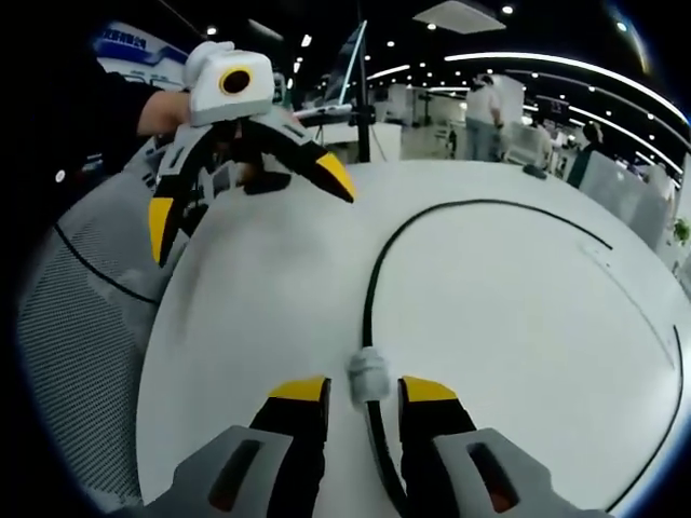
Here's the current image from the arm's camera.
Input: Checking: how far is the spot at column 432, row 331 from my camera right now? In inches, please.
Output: 6.2 inches
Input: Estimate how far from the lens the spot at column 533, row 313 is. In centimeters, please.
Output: 15.8 centimeters
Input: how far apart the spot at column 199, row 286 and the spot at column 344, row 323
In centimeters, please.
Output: 16.6 centimeters
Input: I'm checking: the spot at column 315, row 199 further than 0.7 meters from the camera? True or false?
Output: False
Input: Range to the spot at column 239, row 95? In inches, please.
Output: 5.3 inches
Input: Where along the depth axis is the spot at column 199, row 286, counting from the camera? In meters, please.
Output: 0.206 meters
